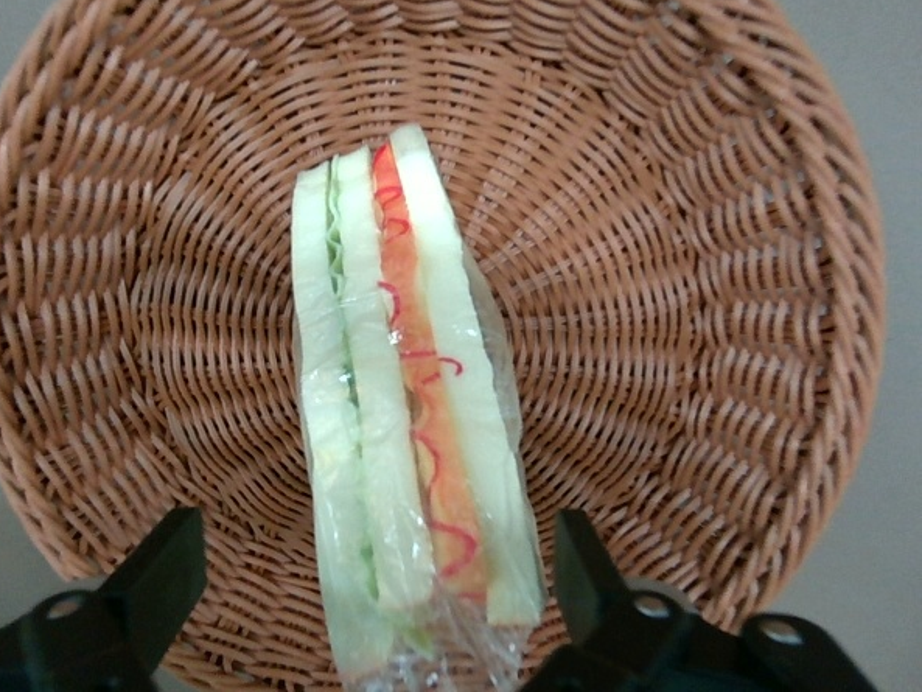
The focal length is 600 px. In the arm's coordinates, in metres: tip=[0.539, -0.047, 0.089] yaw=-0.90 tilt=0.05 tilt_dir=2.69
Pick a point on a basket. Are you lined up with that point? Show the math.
Basket: pixel (705, 257)
Where the gripper would land: (383, 520)
Offset right in the image ~ 0.109 m
Offset up in the image ~ 0.065 m
Image right, in the arm's axes = (cos(yaw), sin(yaw)) = (cos(-0.90), sin(-0.90)) = (0.622, -0.783)
Image up, in the arm's axes = (-sin(yaw), cos(yaw)) = (0.783, 0.622)
Move = offset right * image right + offset up * image up = 0.109 * (0.622, -0.783) + 0.065 * (0.783, 0.622) = (0.119, -0.045) m
Target = tip + move = (0.539, -0.047) + (0.119, -0.045) = (0.658, -0.092) m
Distance to move = sqrt(0.119**2 + (-0.045)**2) = 0.127 m
Lined up (within 0.02 m)? 0.127 >= 0.02, so no
